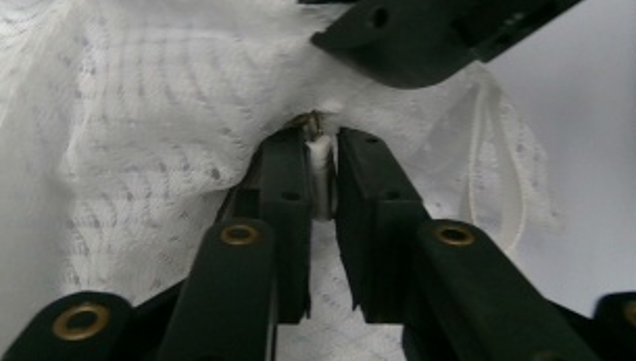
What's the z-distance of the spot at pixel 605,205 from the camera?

6.4 inches

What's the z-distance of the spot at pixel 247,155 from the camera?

3.9 inches

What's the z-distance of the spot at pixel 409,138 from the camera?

4.7 inches

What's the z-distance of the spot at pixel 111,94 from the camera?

4.2 inches

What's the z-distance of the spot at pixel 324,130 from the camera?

4.1 inches

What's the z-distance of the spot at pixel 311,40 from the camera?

3.8 inches

